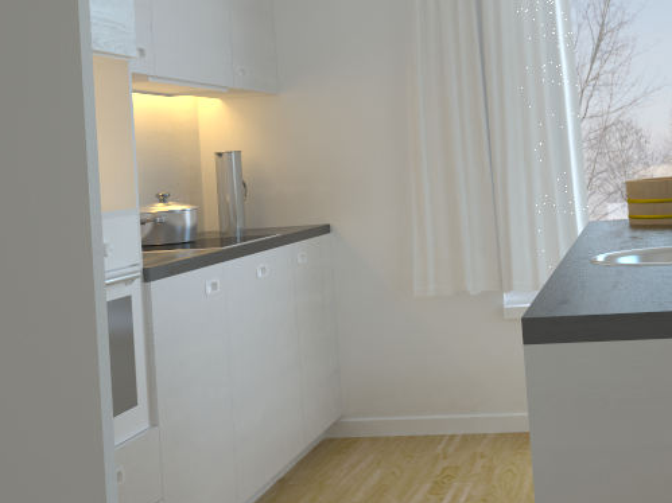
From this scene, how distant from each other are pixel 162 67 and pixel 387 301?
172 cm

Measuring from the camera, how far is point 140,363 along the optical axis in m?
3.43

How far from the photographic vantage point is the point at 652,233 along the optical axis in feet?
10.8

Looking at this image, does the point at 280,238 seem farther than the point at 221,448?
Yes

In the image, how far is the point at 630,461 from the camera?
1.76 meters

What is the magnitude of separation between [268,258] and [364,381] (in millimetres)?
1114

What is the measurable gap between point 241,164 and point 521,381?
1550 mm

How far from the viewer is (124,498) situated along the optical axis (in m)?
3.26

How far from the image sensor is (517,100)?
5.04 meters

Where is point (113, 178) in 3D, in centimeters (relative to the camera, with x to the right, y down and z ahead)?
(-63, -21, 345)

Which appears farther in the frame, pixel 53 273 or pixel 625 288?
pixel 625 288

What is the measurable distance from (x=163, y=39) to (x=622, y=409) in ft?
9.05

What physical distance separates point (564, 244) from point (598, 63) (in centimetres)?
81

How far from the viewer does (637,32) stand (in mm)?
5066

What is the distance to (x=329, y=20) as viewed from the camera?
531cm

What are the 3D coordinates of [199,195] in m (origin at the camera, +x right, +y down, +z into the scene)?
(-0.62, -0.26, 5.49)

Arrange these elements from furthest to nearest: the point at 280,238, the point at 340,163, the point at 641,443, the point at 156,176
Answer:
the point at 340,163, the point at 156,176, the point at 280,238, the point at 641,443

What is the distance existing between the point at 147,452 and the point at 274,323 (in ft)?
3.96

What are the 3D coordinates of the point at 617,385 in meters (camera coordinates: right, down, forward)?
(0.41, 0.20, 1.75)

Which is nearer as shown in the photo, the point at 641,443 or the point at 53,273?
the point at 53,273

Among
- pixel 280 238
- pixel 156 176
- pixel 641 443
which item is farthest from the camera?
pixel 156 176

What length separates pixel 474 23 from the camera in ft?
16.6

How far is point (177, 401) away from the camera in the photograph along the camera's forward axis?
3.62 metres
